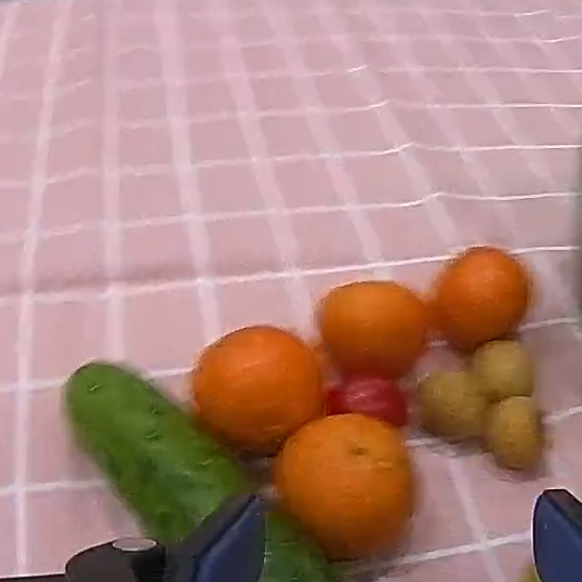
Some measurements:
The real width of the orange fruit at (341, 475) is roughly 41 mm.
